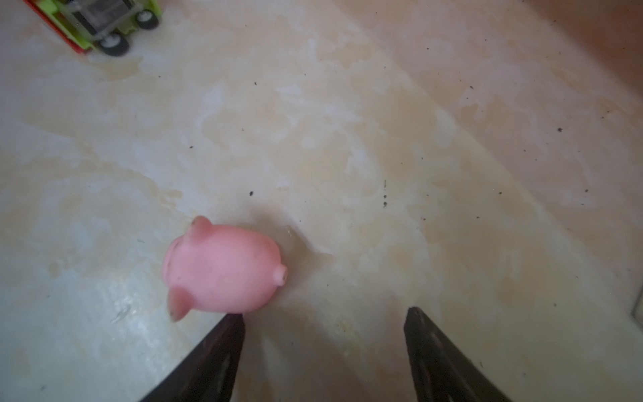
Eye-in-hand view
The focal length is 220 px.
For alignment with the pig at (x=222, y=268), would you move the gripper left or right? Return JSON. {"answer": "left"}
